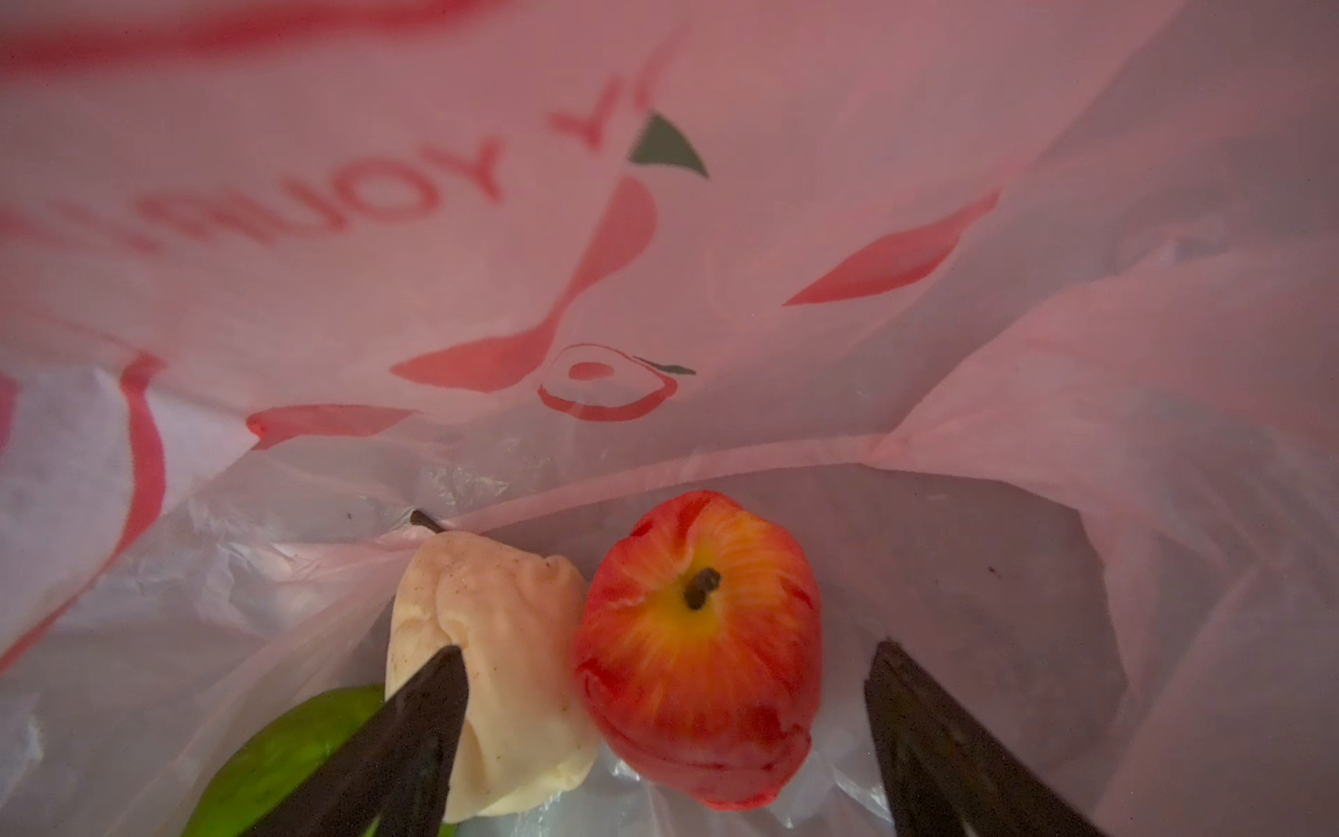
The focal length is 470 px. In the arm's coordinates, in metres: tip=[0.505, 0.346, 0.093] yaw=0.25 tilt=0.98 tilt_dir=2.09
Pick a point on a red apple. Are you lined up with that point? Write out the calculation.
Red apple: pixel (699, 635)
Spot straight below the gripper: (690, 672)
Gap right in the picture ≈ 0.002 m
Gap up in the picture ≈ 0.008 m
Picture right, in the arm's axes = (cos(yaw), sin(yaw)) = (cos(0.25), sin(0.25)) = (0.969, 0.247)
Picture up, in the arm's axes = (-sin(yaw), cos(yaw)) = (-0.247, 0.969)
Move = gap right × picture right + gap up × picture up = 0.002 × (0.969, 0.247) + 0.008 × (-0.247, 0.969) = (0.000, 0.008) m
New position = tip + move = (0.505, 0.346) + (0.000, 0.008) = (0.505, 0.354) m
Distance to move = √(0.000² + 0.008²) = 0.008 m
Lined up (within 0.02 m)? 0.008 < 0.02, so yes
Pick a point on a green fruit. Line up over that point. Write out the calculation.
Green fruit: pixel (290, 748)
Spot straight below the gripper: (690, 672)
Gap right in the picture ≈ -0.130 m
Gap up in the picture ≈ -0.020 m
Picture right, in the arm's axes = (cos(yaw), sin(yaw)) = (cos(0.25), sin(0.25)) = (0.969, 0.247)
Picture up, in the arm's axes = (-sin(yaw), cos(yaw)) = (-0.247, 0.969)
Move = gap right × picture right + gap up × picture up = -0.130 × (0.969, 0.247) + (-0.020) × (-0.247, 0.969) = (-0.121, -0.051) m
New position = tip + move = (0.505, 0.346) + (-0.121, -0.051) = (0.384, 0.295) m
Distance to move = √((-0.121)² + (-0.051)²) = 0.131 m
Lined up to begin with (within 0.02 m)? 0.131 ≥ 0.02, so no
